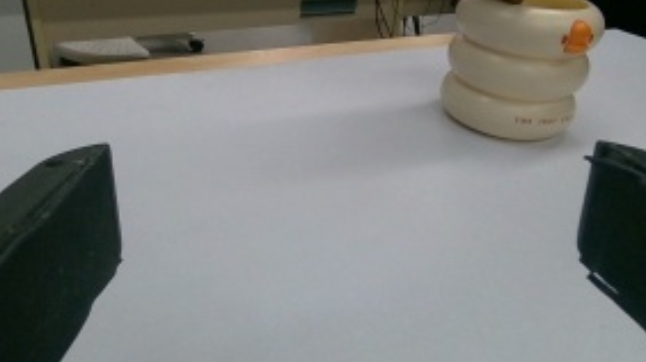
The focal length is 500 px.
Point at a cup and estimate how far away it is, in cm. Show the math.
Position in the image: (521, 65)
Edges: (449, 48), (588, 76)
Apparent span = sqrt((588 - 449)^2 + (76 - 48)^2) = 142 px
True span ≈ 10.0 cm
Depth = focal length * true span / apparent span = 500 * 10.0 / 142 = 35.2 cm
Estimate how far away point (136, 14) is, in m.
1.441
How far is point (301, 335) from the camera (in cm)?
20.7
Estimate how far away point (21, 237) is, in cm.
6.4
